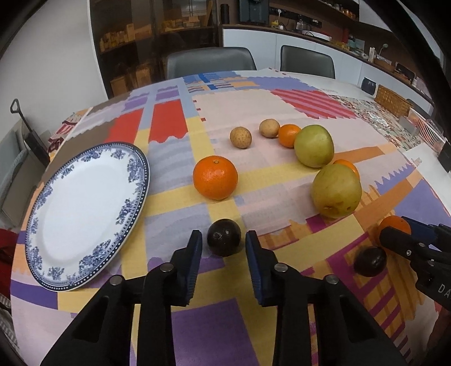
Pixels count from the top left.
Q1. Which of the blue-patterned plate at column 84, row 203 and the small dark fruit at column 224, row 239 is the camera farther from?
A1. It's the blue-patterned plate.

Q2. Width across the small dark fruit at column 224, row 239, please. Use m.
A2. Best guess: 0.025 meters.

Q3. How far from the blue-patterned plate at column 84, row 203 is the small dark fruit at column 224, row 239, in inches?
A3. roughly 6.8 inches

